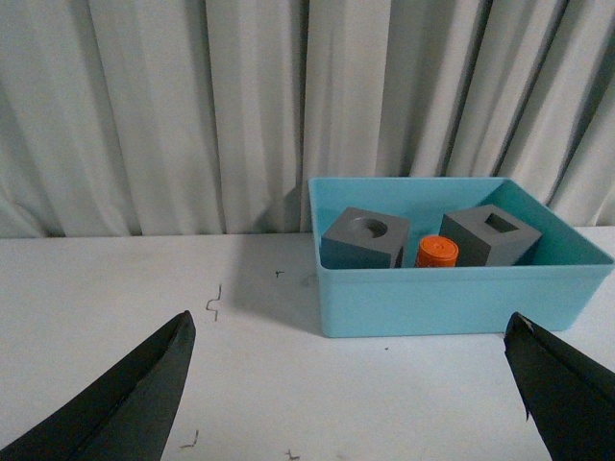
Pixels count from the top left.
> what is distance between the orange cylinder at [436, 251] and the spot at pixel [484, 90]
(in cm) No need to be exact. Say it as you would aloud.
twenty-five centimetres
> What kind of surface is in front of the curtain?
A flat, whitish surface with small dark marks
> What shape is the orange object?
It is a short cylinder.
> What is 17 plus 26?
43
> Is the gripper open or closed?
Open
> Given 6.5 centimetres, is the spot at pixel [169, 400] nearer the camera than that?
no
